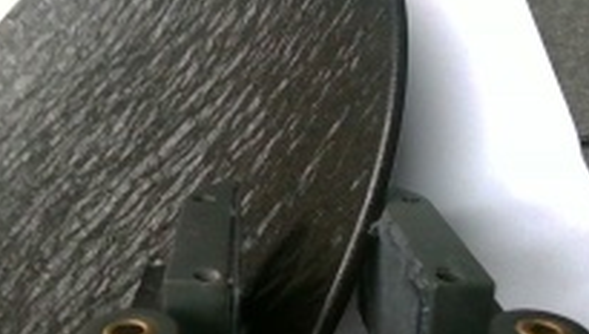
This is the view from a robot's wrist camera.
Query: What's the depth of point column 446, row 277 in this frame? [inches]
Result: 3.0 inches
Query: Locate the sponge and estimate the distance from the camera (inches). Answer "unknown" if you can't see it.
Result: unknown
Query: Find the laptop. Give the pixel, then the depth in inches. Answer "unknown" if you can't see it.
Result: unknown
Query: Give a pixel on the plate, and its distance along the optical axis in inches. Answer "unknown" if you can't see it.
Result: column 145, row 110, 7.1 inches
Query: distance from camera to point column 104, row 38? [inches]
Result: 8.0 inches
